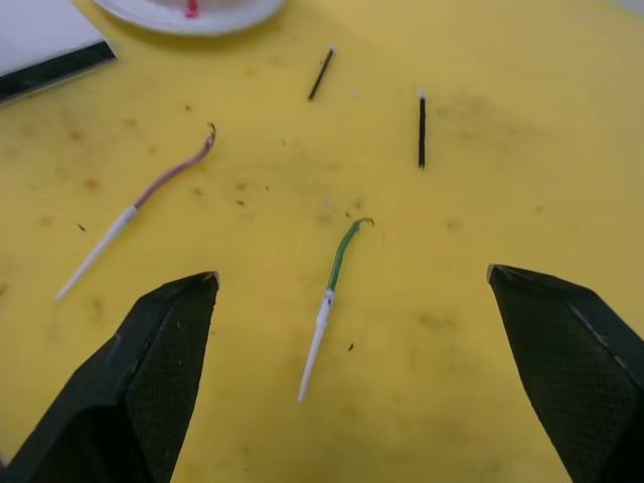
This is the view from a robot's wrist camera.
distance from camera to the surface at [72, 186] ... 170 millimetres
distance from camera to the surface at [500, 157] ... 224 millimetres
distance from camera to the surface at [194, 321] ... 86 millimetres
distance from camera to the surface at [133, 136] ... 187 millimetres
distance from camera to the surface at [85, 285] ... 152 millimetres
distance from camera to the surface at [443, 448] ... 143 millimetres
